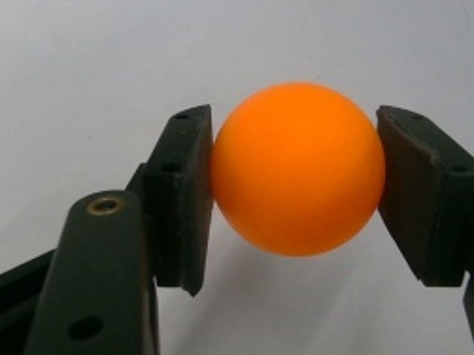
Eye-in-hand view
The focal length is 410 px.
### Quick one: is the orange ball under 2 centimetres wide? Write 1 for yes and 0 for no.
0

